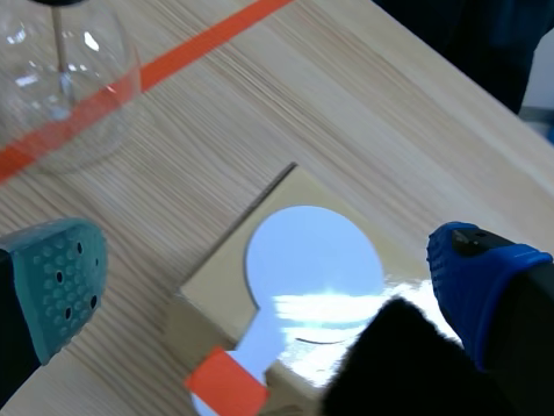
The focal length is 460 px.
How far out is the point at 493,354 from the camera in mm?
94

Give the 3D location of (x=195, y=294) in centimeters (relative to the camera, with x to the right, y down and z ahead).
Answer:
(-3.5, 3.8, 20.0)

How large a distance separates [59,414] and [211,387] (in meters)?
0.124

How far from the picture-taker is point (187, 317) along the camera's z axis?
0.212 metres

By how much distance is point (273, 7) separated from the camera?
0.470m

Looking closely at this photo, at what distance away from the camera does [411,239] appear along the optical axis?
0.377 m

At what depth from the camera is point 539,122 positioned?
5.741ft

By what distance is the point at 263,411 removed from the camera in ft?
0.849

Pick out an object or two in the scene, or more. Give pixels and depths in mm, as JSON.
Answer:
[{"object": "flask", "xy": [56, 62], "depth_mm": 256}, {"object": "box", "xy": [222, 299], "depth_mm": 202}]

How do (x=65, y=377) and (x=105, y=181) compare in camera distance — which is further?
(x=105, y=181)

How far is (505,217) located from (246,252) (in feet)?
1.023

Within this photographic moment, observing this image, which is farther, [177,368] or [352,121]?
[352,121]

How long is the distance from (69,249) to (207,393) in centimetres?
10.0

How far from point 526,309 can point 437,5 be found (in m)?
0.549

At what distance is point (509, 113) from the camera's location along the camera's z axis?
501 mm

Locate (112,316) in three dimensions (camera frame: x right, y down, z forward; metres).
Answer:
(-0.101, 0.067, 0.285)

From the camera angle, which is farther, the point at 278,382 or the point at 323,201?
the point at 323,201

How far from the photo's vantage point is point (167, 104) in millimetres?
373
